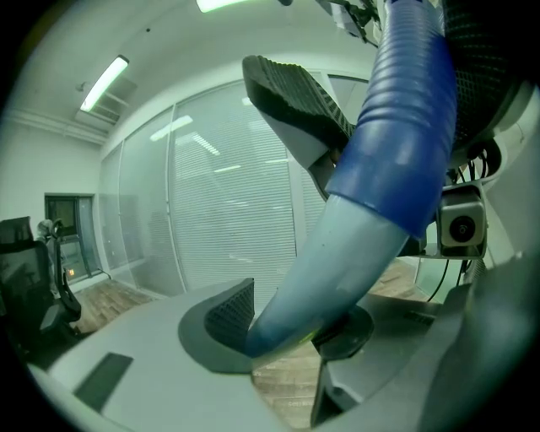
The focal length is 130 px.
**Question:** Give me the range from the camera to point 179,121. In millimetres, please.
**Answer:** 1054 mm

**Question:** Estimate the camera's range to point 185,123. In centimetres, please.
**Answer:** 105.2 cm

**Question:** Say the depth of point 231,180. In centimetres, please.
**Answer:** 104.9 cm

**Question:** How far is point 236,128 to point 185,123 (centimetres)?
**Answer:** 67.1 cm

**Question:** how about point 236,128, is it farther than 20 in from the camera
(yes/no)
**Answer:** yes

